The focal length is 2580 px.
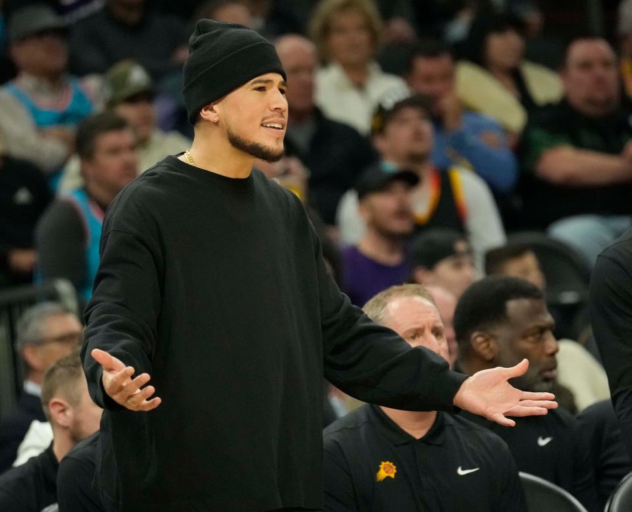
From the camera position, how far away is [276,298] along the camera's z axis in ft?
21.4

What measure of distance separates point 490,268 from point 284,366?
7334mm

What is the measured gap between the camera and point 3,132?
15555mm

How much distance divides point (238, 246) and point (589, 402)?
5.50 meters

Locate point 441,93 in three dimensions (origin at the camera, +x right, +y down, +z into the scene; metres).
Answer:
(0.86, -1.12, 17.78)

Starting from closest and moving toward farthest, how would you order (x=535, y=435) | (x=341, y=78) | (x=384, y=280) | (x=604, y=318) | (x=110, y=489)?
1. (x=110, y=489)
2. (x=604, y=318)
3. (x=535, y=435)
4. (x=384, y=280)
5. (x=341, y=78)

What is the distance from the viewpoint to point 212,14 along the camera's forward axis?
1758 cm

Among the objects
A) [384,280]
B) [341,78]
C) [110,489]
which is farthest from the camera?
[341,78]

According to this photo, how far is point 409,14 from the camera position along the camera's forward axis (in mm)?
21687

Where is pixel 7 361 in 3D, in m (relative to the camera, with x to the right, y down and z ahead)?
(-1.60, 0.55, 13.41)

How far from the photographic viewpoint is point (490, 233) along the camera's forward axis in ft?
52.2

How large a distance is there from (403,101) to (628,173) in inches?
73.2

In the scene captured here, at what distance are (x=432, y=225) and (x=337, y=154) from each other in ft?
3.67

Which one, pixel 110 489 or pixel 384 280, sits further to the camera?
pixel 384 280

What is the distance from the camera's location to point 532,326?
32.1ft

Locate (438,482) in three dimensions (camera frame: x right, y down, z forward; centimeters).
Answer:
(39, 72, 820)

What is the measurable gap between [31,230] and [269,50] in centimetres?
847

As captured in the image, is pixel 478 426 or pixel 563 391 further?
pixel 563 391

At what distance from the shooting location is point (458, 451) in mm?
8398

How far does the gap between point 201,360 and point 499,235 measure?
979 centimetres

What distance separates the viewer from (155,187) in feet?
21.3

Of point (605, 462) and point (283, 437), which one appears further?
point (605, 462)

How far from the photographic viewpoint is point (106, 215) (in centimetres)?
652
